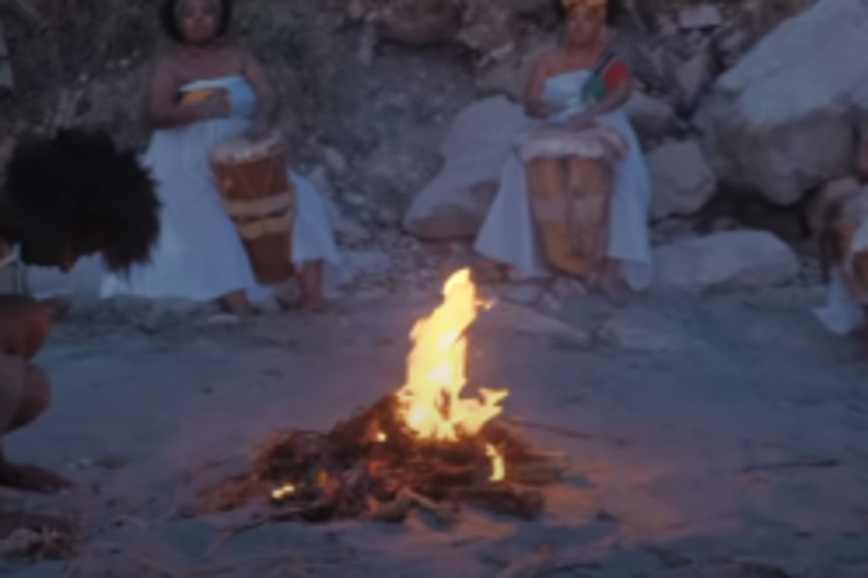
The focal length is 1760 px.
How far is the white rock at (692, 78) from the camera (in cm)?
981.2
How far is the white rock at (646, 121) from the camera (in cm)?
934.4
